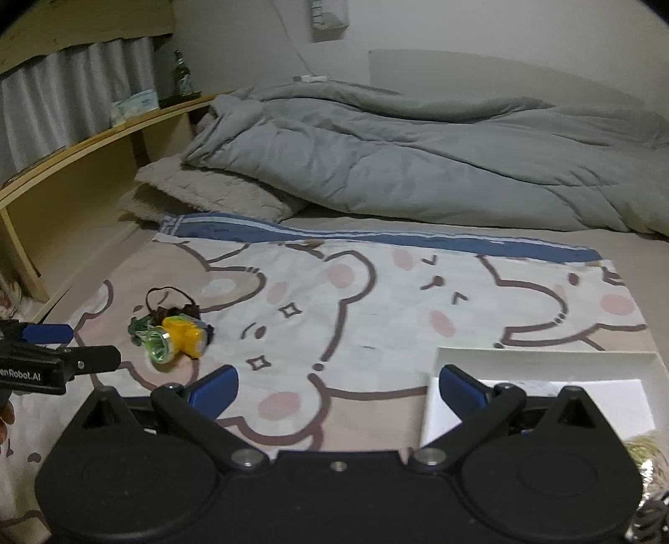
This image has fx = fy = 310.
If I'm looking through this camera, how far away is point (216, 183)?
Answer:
Seen from the camera, point (216, 183) lies at a depth of 642mm.
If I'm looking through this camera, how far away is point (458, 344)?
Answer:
Seen from the camera, point (458, 344) lies at a depth of 370mm.
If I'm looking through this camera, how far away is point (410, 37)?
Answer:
Seen from the camera, point (410, 37) lies at a depth of 805mm.
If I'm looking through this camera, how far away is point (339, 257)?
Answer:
Seen from the camera, point (339, 257) lies at a depth of 504mm.
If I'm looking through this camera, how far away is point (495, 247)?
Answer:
Seen from the camera, point (495, 247) lies at a depth of 502mm.
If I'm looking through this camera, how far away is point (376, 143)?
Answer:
Seen from the camera, point (376, 143) lies at a depth of 701mm.
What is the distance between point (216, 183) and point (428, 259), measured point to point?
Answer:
The segment joining point (216, 183) and point (428, 259) has a length of 495mm.
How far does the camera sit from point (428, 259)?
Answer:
Point (428, 259) appears at a camera distance of 475mm.
